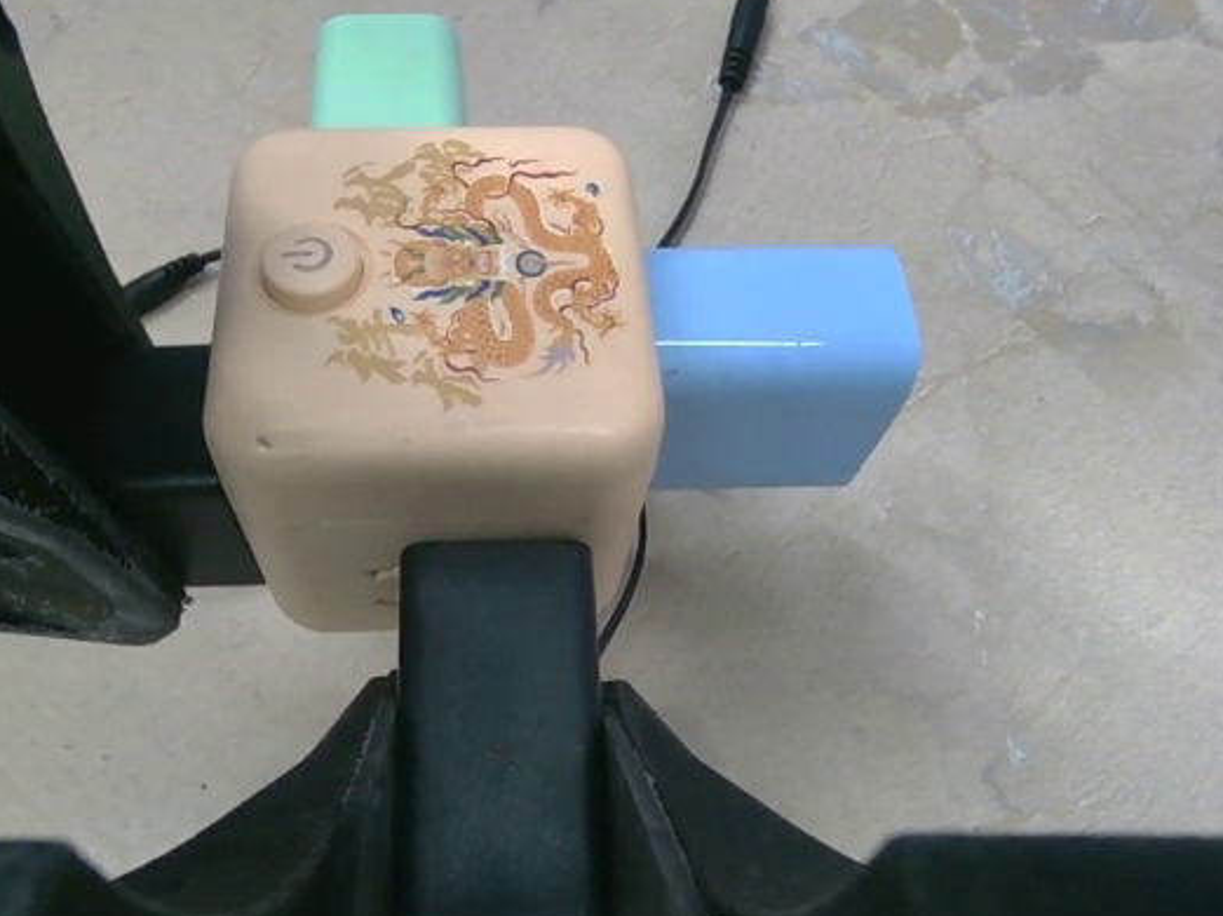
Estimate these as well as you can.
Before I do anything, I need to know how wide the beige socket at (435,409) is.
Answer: 2.2 inches.
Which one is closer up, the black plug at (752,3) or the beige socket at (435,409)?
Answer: The beige socket.
